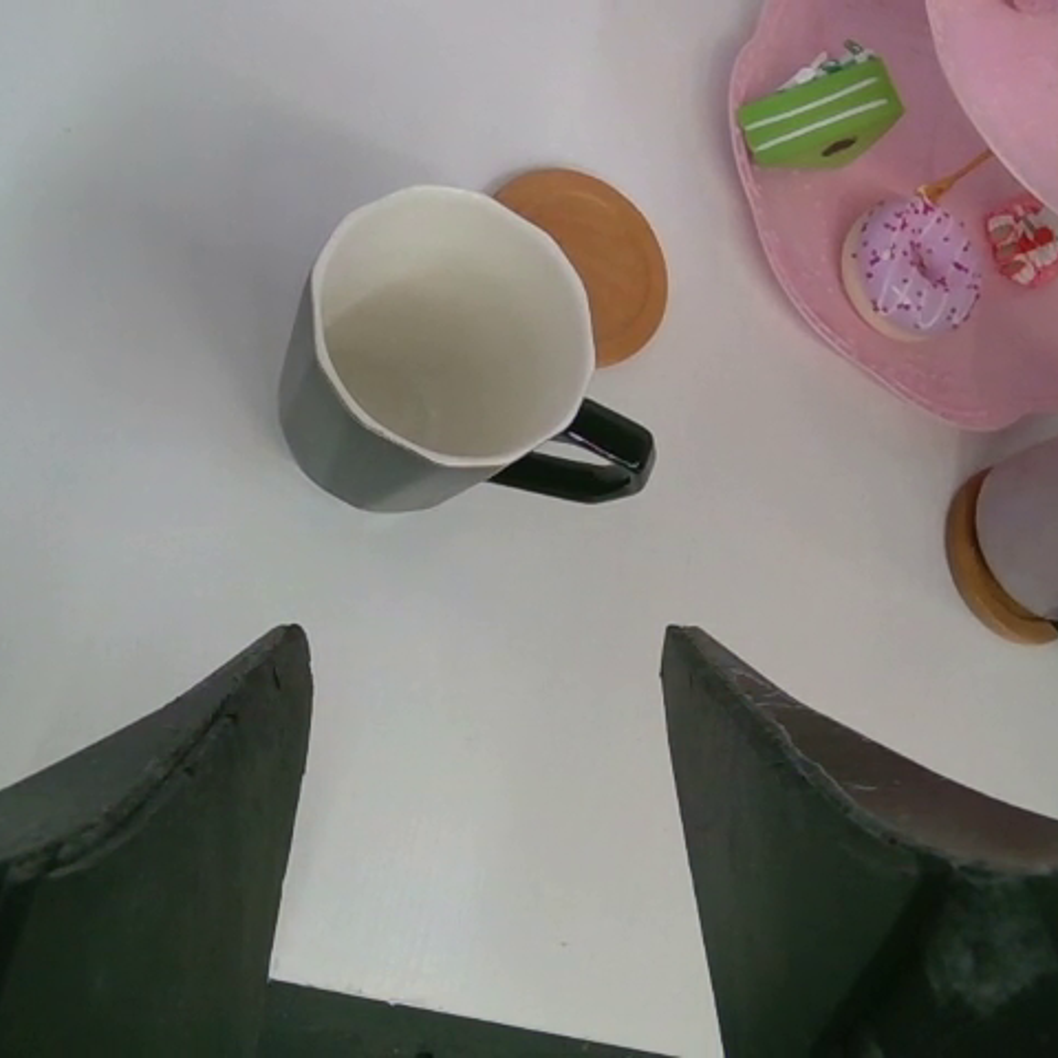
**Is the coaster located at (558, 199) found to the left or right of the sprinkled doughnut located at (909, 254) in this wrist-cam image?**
left

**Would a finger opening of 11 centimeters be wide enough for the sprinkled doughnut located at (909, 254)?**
yes

